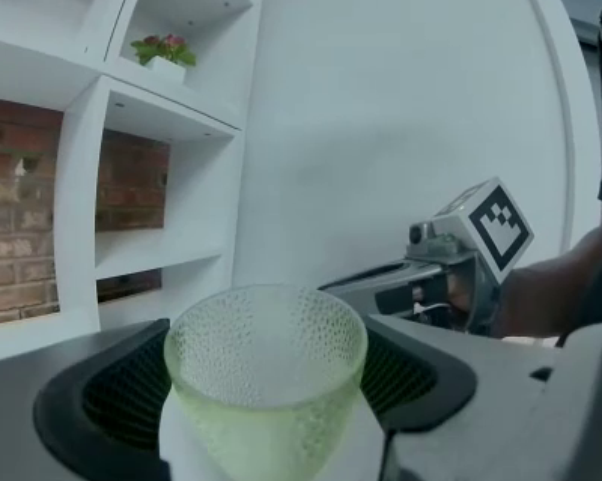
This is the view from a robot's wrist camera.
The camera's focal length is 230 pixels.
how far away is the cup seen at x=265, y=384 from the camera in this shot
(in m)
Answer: Looks like 0.115 m.
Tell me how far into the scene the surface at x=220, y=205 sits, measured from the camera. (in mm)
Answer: Approximately 441 mm.
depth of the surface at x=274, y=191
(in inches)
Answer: 24.5 in or so.
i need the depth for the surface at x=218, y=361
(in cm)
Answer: About 10.7 cm from the camera.
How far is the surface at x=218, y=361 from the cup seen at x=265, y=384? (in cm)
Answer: About 2.9 cm, straight-line.
